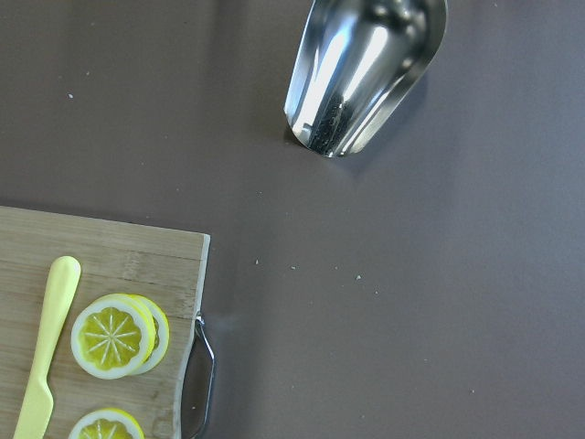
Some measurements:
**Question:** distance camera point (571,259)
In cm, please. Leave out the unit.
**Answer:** 32.8

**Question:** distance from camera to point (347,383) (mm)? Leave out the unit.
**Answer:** 328

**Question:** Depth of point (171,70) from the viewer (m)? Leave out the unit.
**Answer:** 0.348

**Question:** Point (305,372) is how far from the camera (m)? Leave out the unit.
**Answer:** 0.330

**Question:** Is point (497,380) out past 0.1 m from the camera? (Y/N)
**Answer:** Y.

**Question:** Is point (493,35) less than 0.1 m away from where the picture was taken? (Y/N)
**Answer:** N.

